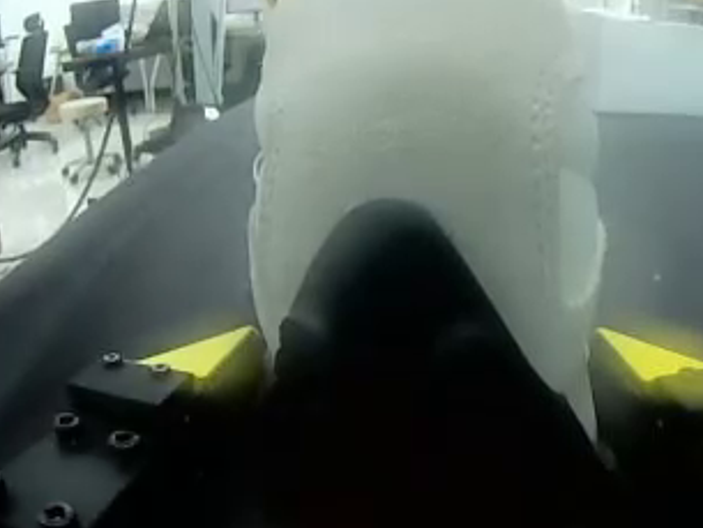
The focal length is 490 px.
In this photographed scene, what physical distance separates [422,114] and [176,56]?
2.287 meters

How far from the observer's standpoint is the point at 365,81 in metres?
0.081

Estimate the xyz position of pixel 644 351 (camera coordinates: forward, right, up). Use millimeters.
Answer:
(87, 59, -21)

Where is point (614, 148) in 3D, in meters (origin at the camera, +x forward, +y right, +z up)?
(0.313, 0.192, 0.080)

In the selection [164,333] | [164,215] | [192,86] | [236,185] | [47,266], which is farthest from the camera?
[192,86]

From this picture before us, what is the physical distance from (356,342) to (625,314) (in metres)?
0.116

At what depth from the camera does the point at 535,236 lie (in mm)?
80

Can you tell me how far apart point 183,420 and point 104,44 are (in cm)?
223.6

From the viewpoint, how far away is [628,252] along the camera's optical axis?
0.185 meters

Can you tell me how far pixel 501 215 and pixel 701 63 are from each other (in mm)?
491

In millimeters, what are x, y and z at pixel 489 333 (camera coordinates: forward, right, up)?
(77, 22, -12)

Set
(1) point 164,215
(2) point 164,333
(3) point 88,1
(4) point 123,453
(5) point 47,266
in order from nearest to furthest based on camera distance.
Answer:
(4) point 123,453 → (2) point 164,333 → (5) point 47,266 → (1) point 164,215 → (3) point 88,1

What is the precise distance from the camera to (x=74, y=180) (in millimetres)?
2671

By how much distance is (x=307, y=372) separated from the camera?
8.2 centimetres

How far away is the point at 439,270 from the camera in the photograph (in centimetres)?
7.9

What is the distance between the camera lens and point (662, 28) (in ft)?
1.216

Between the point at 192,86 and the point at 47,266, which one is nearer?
the point at 47,266

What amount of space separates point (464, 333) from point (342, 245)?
2.5cm

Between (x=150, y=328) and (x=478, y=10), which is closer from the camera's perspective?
(x=478, y=10)

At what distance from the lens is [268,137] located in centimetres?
9.0

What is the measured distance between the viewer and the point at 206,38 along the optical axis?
2019mm

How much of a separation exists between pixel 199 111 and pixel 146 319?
2.026 metres

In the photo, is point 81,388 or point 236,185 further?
point 236,185
